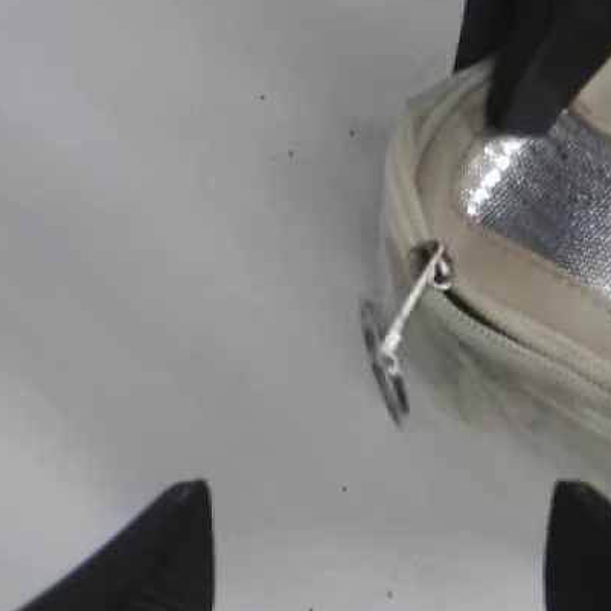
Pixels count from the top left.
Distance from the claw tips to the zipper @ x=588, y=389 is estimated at 6.2 cm.
